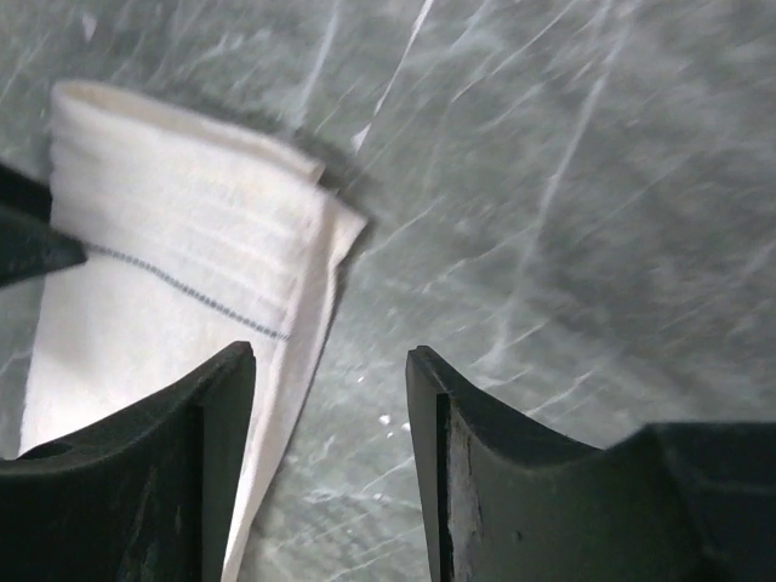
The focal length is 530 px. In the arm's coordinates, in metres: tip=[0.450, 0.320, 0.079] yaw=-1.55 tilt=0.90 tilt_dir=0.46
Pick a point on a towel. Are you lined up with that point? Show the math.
Towel: at (214, 230)
Where the gripper would land if it went straight down: (420, 322)
Gap right in the image: about -0.096 m
Gap up in the image: about 0.037 m
Image right, in the arm's axes = (cos(yaw), sin(yaw)) = (cos(-1.55), sin(-1.55)) = (0.021, -1.000)
Image up, in the arm's axes = (-sin(yaw), cos(yaw)) = (1.000, 0.021)
Move = gap right * image right + gap up * image up = -0.096 * (0.021, -1.000) + 0.037 * (1.000, 0.021) = (0.035, 0.097) m
Target = tip + move = (0.450, 0.320) + (0.035, 0.097) = (0.485, 0.417) m
Distance to move = sqrt(0.035^2 + 0.097^2) = 0.103 m
Lined up (within 0.02 m)? 0.103 >= 0.02, so no
